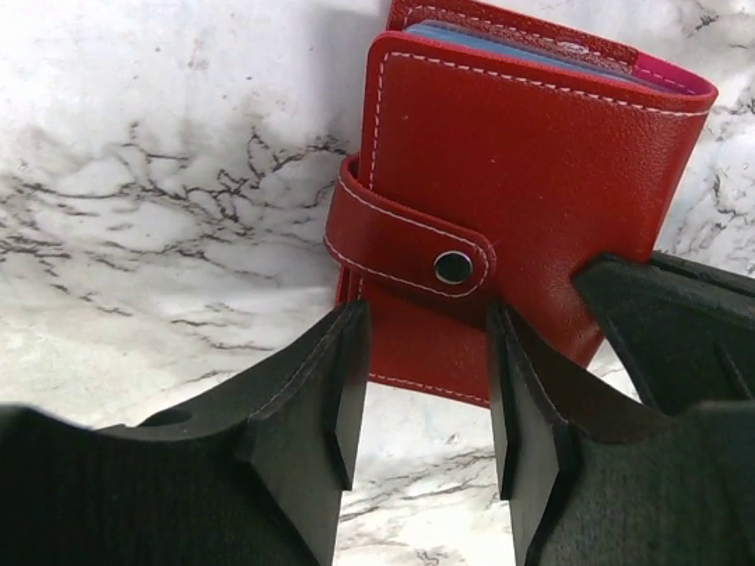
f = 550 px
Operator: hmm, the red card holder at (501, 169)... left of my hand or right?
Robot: right
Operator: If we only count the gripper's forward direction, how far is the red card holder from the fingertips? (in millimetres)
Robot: 14
